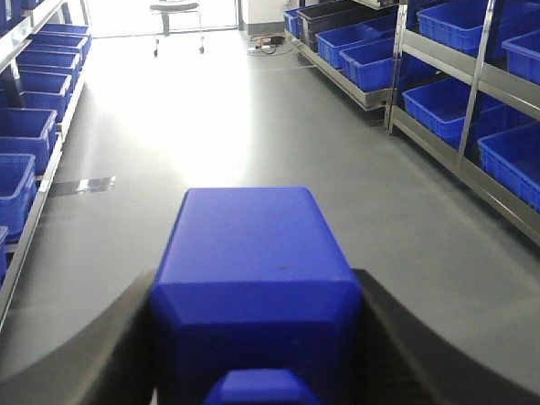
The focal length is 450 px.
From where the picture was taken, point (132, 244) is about 1.776 m away.
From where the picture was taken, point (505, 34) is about 1.692 m away.
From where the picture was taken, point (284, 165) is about 2.321 m away.
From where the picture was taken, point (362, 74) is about 2.509 m away.
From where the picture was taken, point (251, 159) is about 2.380 m away.
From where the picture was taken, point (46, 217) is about 1.960 m away.
